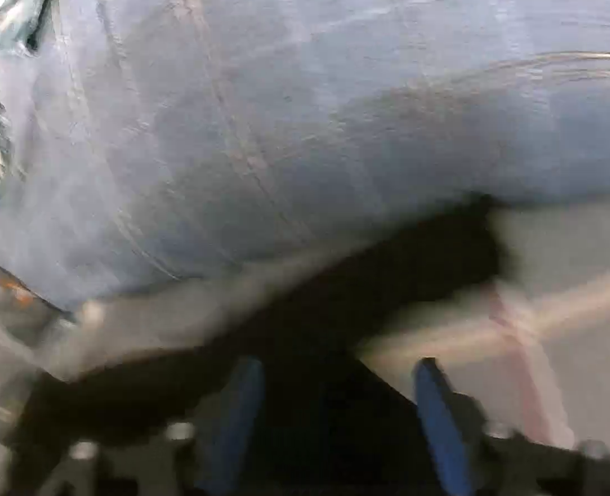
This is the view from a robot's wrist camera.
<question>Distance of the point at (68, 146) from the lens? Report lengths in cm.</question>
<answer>29.8cm</answer>
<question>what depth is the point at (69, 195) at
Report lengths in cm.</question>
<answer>32.0cm</answer>
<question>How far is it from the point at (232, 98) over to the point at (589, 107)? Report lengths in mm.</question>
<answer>284mm</answer>
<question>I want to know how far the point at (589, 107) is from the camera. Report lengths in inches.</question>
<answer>7.2in</answer>
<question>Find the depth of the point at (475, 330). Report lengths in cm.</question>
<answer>17.2cm</answer>
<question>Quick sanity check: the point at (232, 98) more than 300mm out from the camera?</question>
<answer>no</answer>
